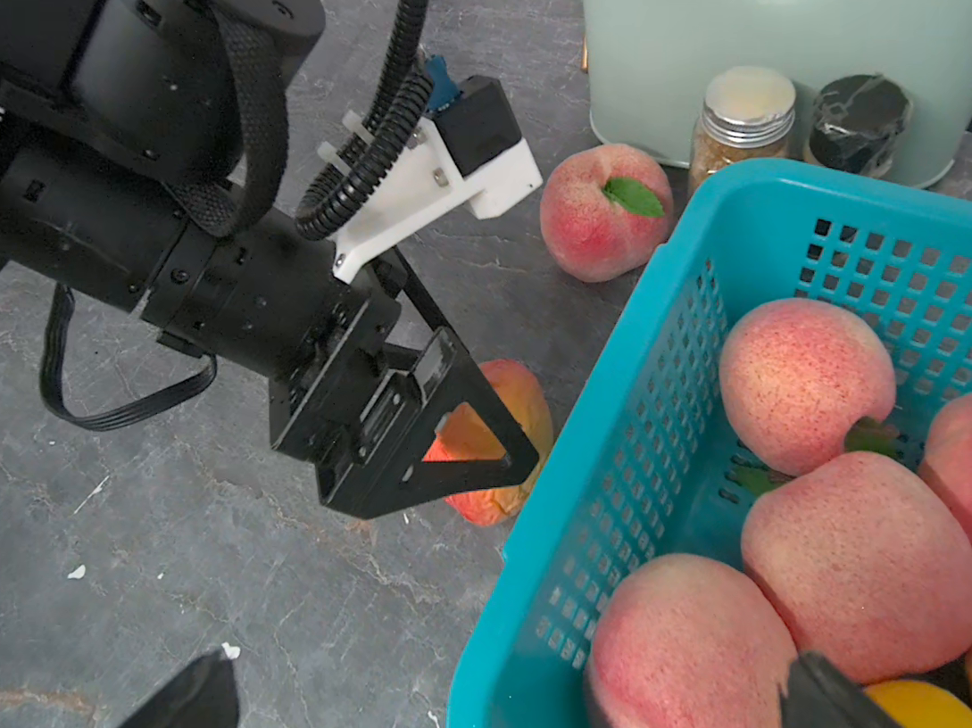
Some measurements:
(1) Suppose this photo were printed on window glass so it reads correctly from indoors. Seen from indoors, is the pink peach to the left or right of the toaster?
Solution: Left.
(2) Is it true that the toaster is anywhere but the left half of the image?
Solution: Yes.
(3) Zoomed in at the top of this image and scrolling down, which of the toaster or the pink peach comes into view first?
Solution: The toaster.
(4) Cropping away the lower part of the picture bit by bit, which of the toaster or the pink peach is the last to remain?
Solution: The toaster.
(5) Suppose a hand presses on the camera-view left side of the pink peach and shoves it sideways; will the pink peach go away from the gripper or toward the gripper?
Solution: Away from the gripper.
